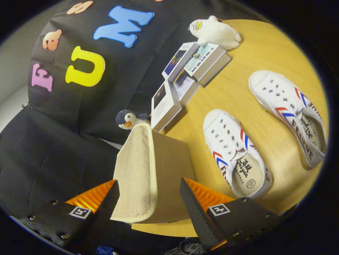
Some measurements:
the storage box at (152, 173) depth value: 0.219m
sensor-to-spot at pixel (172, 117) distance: 0.483m
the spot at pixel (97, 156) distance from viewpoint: 0.939m
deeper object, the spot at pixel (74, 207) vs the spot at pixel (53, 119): The spot at pixel (53, 119)
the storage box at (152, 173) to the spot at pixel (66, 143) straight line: 1.043m
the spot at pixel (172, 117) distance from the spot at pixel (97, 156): 0.856m
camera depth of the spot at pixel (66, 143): 0.798m
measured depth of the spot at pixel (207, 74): 0.374m
